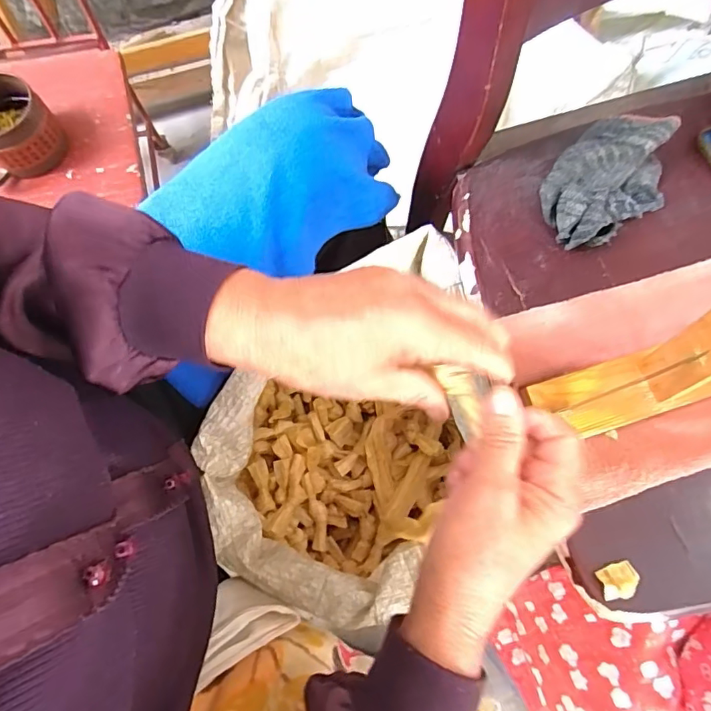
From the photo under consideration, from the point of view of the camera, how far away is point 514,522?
248mm

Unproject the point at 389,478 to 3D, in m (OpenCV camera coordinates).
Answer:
(0.035, 0.126, 0.517)

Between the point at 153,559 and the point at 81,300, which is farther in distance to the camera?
the point at 153,559

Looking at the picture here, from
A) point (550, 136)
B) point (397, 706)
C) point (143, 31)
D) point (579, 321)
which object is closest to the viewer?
point (397, 706)

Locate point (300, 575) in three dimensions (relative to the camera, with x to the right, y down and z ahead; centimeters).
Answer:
(-4.3, 17.3, 39.7)

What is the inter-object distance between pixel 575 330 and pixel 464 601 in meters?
0.235

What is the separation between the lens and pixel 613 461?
1.179ft

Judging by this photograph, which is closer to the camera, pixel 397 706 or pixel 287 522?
pixel 397 706

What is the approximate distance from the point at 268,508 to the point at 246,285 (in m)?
0.311

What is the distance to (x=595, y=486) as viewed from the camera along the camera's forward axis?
1.163ft

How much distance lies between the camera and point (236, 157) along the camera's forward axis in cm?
42.2

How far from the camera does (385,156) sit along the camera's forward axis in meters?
0.523

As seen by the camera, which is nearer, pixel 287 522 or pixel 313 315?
pixel 313 315

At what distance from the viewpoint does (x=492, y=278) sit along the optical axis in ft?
1.371

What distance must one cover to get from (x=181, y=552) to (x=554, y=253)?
36.2 centimetres

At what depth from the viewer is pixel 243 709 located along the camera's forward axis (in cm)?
33.1

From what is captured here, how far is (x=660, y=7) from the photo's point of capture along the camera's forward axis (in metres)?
1.011

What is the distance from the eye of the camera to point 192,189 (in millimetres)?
419

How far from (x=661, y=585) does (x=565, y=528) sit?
0.146m

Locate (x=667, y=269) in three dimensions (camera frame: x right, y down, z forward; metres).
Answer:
(0.255, -0.070, 0.412)

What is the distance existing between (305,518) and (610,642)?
0.363 metres

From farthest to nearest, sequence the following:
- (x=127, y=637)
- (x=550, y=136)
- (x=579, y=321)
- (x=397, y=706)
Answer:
(x=550, y=136)
(x=579, y=321)
(x=397, y=706)
(x=127, y=637)

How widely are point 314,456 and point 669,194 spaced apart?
41.0cm
